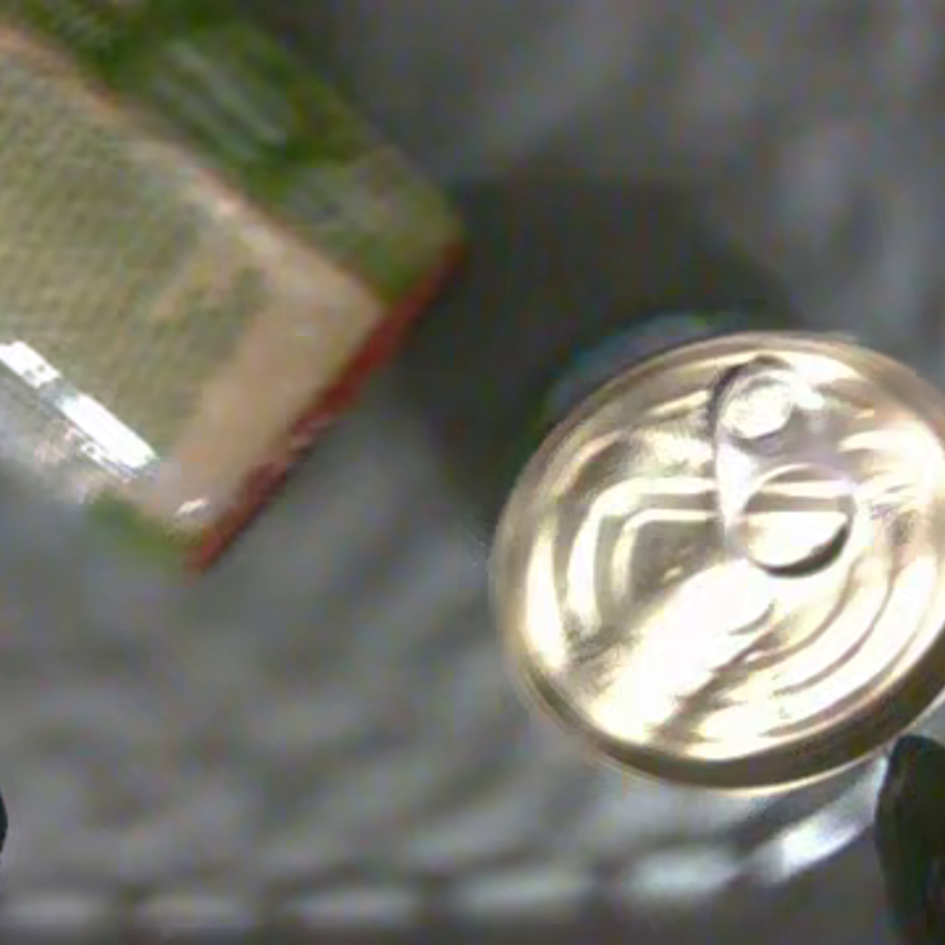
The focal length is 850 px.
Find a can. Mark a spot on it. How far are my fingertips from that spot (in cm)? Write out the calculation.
Where the fingertips would meet: pixel (444, 782), depth: about 9.5 cm
Can: pixel (749, 560), depth: about 12.5 cm
Ahead = object depth - fingertip depth = 12.5 - 9.5 = 3.0 cm
Right of the fingertips: about 4.5 cm
Down from the fingertips: about -2.2 cm
Total distance = sqrt(ahead^2 + right^2 + down^2) = sqrt(3.0^2 + 4.5^2 + (-2.2)^2) = 5.8 cm
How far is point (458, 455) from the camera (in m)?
0.159
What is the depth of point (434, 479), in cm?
16.0
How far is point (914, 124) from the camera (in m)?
0.137
